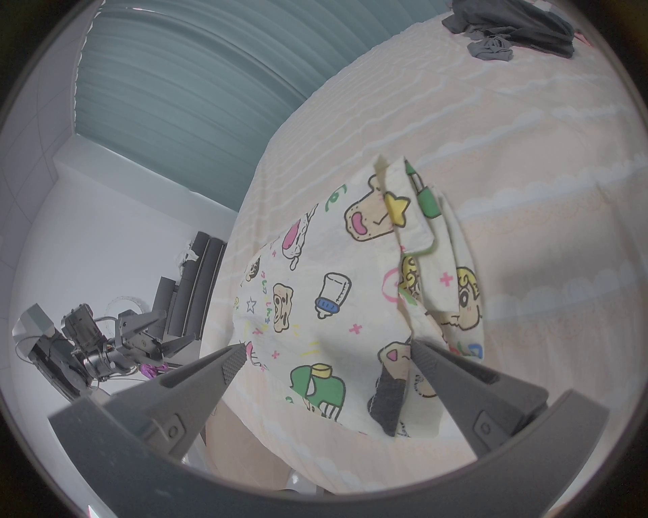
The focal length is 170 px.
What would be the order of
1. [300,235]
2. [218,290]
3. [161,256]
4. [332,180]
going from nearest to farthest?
1. [300,235]
2. [332,180]
3. [218,290]
4. [161,256]

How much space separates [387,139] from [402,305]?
230 millimetres

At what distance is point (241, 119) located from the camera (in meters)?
1.15

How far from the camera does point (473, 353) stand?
0.217 ft

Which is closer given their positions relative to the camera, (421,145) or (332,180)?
(421,145)

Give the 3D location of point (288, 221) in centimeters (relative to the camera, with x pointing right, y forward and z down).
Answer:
(-6.7, 32.6, -7.4)

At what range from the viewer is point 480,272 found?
3.67 inches

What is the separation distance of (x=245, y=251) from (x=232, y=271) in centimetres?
9.1

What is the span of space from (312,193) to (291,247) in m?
0.18

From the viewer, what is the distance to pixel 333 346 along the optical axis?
11.2 cm

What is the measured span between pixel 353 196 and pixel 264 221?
1.218 ft

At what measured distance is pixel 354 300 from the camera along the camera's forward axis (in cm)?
11.6

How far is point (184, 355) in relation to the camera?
4.897 ft

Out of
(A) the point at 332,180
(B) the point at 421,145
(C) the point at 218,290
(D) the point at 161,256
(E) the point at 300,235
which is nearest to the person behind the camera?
(E) the point at 300,235

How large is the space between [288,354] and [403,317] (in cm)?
9.6

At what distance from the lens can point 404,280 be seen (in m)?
0.10

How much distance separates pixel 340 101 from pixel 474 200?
0.54 m

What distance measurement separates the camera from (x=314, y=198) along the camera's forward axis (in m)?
0.29

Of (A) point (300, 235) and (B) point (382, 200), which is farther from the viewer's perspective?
(A) point (300, 235)

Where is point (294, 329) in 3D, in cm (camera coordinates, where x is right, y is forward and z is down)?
(-2.5, 14.3, 6.0)

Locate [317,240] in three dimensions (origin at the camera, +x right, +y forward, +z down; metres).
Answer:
(-0.004, 0.126, -0.014)

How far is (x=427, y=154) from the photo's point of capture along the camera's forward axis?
6.07 inches
